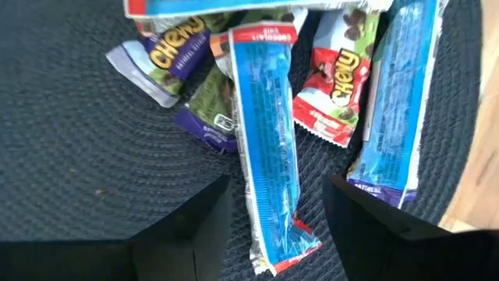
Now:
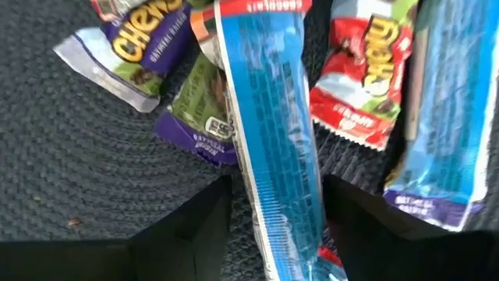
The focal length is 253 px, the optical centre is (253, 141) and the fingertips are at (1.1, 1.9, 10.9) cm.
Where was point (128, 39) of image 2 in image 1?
[162, 51]
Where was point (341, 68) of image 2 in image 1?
[316, 84]
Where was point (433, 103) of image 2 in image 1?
[382, 114]
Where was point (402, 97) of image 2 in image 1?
[361, 108]
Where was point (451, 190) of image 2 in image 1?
[393, 180]
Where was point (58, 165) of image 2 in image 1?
[92, 145]
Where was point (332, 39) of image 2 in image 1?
[312, 62]
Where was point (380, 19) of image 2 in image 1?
[347, 51]
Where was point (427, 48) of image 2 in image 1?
[380, 74]
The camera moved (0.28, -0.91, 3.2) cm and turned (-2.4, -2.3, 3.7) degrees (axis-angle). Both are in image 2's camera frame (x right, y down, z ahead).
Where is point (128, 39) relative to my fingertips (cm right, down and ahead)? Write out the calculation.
Match in image 1: (162, 51)
Lens distortion: small
With the camera's turn undone = (162, 51) rotated by (2.4, 2.3, -3.7) degrees = (166, 46)
Disparity in x = 166 - 128 = 38 px
Pixels from centre = 166 - 253 = -87 px
Depth = (focal length * move right - pixels from centre * move ahead) / disparity = (253 * 0.28 - (-87) * 3.2) / 38 = (70.84 - (-278.4)) / 38 = 349.24 / 38 = 9.2 cm
Right of the camera = (x - centre x) * depth / focal length = (128 - 253) * 9.2 / 253 = -4.5 cm
Down from the camera = (y - centre y) * depth / focal length = (39 - 141) * 9.2 / 253 = -3.7 cm
From the fingertips = (right, down, depth) - fingertips = (-4.5, -3.7, 9.2) - (1.1, 1.9, 10.9) = (-5.6, -5.6, -1.7) cm
Would closing now pinch that exact spot? no
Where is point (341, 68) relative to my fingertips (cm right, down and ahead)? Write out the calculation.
Match in image 1: (316, 84)
Lens distortion: small
With the camera's turn undone = (316, 84) rotated by (2.4, 2.3, -3.7) degrees = (323, 68)
Disparity in x = 323 - 341 = -18 px
Pixels from centre = 323 - 253 = 70 px
Depth = (focal length * move right - pixels from centre * move ahead) / disparity = (253 * 0.28 - 70 * 3.2) / (-18) = (70.84 - 224) / (-18) = -153.16 / (-18) = 8.5 cm
Right of the camera = (x - centre x) * depth / focal length = (341 - 253) * 8.5 / 253 = 3.0 cm
Down from the camera = (y - centre y) * depth / focal length = (68 - 141) * 8.5 / 253 = -2.5 cm
From the fingertips = (right, down, depth) - fingertips = (3.0, -2.5, 8.5) - (1.1, 1.9, 10.9) = (1.9, -4.4, -2.4) cm
Would closing now pinch that exact spot? no
